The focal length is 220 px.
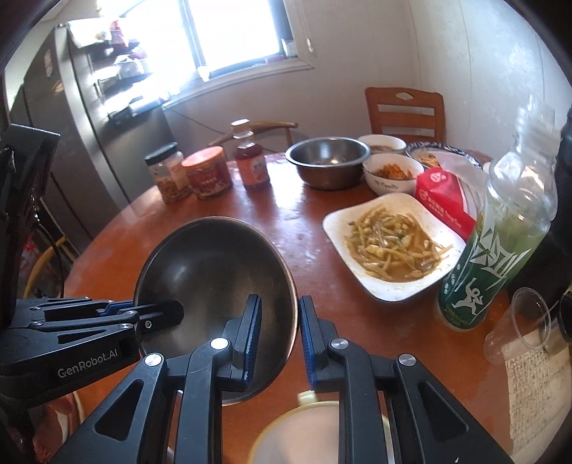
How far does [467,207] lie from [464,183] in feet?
0.130

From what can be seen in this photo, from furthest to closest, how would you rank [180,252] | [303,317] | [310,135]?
[310,135]
[180,252]
[303,317]

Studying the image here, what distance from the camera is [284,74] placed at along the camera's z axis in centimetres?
92.5

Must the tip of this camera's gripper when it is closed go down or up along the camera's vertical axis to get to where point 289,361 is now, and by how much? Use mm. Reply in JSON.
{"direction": "down", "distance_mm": 84}

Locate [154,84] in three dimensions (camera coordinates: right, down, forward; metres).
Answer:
(-0.746, -0.937, 0.870)

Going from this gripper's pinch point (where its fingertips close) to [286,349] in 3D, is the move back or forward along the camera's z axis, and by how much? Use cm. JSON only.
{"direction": "back", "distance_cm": 2.3}

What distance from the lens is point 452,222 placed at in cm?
22.8

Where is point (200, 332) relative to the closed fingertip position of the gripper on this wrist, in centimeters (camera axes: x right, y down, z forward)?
(-6.1, 2.8, 1.4)

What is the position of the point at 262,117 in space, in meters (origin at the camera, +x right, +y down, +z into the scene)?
(-0.112, -0.724, 1.110)

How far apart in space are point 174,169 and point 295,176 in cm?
29.4

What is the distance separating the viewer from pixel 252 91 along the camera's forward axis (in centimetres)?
100.4

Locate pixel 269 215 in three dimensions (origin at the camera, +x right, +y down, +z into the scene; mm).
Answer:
(-22, -52, 389)

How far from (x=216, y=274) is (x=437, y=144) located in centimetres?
54.4

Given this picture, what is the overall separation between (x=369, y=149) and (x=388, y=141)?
0.104m

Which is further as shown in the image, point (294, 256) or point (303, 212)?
point (303, 212)

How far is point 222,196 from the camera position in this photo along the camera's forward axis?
47.8 centimetres

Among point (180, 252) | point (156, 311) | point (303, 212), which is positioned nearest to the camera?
point (156, 311)

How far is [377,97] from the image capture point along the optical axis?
779mm

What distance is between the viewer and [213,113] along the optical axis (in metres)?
1.100

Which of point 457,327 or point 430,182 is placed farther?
point 430,182

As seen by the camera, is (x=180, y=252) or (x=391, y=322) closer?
(x=180, y=252)

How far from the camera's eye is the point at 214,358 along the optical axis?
71 mm

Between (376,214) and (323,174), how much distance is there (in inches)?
4.86

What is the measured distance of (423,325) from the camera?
0.193m

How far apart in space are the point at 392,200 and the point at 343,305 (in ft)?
0.600

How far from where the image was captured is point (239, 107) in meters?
1.076

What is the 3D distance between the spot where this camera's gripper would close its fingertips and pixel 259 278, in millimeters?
24
